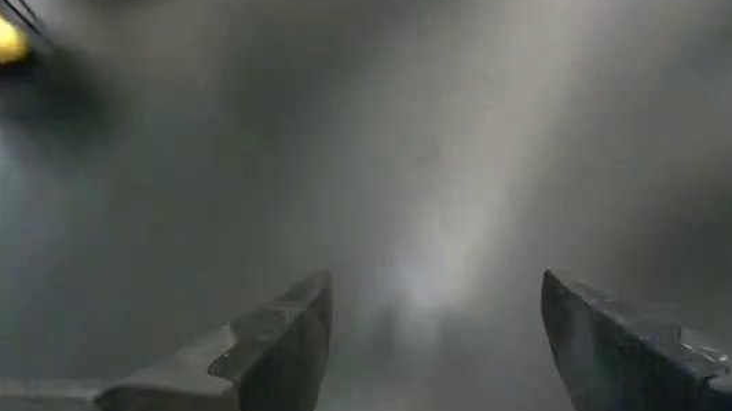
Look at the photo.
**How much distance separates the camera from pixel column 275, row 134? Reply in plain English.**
Roughly 271 mm.

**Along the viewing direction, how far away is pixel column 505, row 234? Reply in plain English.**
I'd say 257 mm.

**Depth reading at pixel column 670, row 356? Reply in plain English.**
Looks like 60 mm.

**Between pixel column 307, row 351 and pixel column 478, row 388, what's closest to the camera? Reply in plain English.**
Looks like pixel column 307, row 351.

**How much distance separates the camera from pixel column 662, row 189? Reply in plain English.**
Estimated at 265 mm.

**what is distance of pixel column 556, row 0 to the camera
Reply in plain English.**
Close to 294 mm.

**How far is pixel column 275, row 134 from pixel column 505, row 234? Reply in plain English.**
I get 149 mm.

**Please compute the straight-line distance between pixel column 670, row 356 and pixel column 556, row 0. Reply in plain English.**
Around 297 mm.

